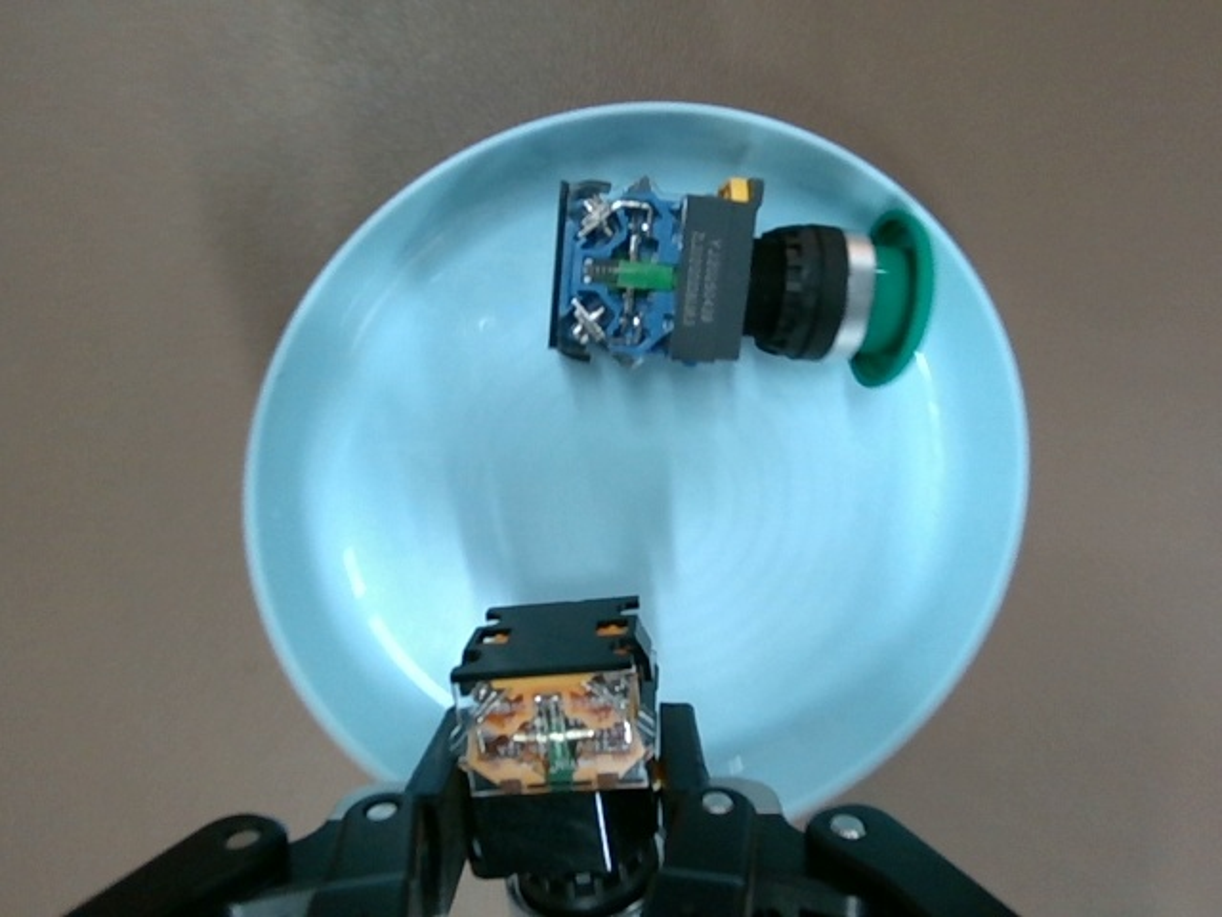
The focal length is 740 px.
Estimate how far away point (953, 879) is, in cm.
9.7
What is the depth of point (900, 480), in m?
0.196
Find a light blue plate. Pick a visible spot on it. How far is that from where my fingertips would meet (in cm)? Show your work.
Where the fingertips would meet: pixel (570, 746), depth ≈ 16.4 cm
Light blue plate: pixel (812, 530), depth ≈ 19.8 cm
Forward = object depth - fingertip depth = 19.8 - 16.4 = 3.4 cm
Right of the fingertips ≈ 6.3 cm
Down from the fingertips ≈ -4.5 cm
Distance = √(forward² + right² + down²) = √(3.4² + 6.3² + (-4.5)²) = 8.5 cm
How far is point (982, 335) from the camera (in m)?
0.173
